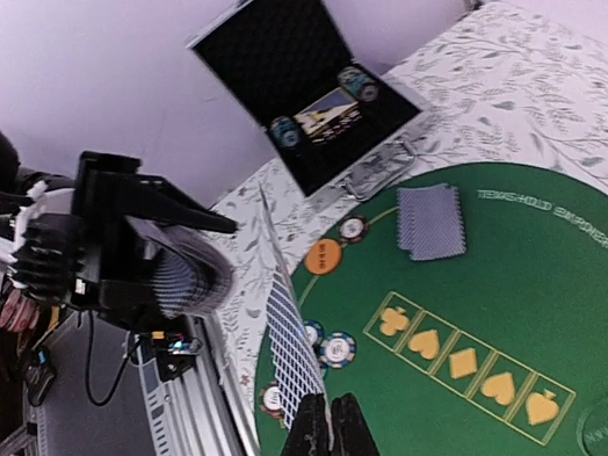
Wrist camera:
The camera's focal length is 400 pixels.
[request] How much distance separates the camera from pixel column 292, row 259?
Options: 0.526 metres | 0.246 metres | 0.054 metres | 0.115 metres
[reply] 0.526 metres
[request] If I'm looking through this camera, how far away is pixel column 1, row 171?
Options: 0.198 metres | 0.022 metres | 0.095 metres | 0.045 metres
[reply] 0.198 metres
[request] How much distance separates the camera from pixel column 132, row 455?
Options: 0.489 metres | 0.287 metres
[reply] 0.489 metres
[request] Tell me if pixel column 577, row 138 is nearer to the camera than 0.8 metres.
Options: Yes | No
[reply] Yes
